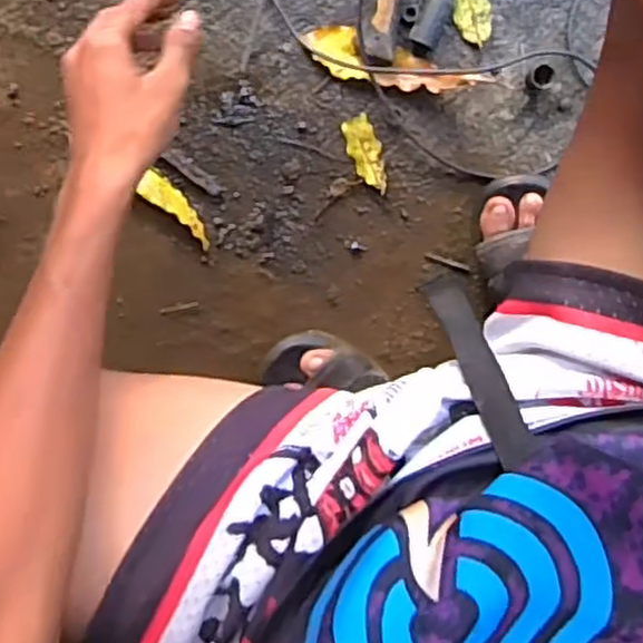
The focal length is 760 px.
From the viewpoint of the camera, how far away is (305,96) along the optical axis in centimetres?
69.7

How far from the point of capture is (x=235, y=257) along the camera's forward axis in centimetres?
74.6

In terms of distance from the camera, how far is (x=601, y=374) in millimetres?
441

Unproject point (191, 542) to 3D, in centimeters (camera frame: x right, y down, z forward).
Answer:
(-6.8, 11.6, 48.6)

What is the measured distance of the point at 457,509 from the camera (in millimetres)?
399

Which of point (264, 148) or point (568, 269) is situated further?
point (264, 148)

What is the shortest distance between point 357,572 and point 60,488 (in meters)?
0.160

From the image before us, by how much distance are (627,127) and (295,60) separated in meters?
0.384

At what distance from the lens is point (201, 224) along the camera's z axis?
734mm

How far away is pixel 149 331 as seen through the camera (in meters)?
0.779

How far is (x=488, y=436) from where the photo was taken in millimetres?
448

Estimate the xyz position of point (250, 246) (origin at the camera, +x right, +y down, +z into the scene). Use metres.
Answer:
(-0.065, -0.075, 0.742)

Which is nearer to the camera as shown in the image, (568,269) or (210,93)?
(568,269)

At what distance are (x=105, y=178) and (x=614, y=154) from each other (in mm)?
297

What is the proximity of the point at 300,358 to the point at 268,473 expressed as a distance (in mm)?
268

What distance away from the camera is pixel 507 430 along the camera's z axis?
0.439m

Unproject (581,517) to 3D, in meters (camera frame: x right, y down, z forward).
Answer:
(0.116, 0.084, 0.351)

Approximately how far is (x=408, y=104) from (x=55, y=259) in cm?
36.7

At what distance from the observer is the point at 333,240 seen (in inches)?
29.11

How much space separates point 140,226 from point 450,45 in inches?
13.11
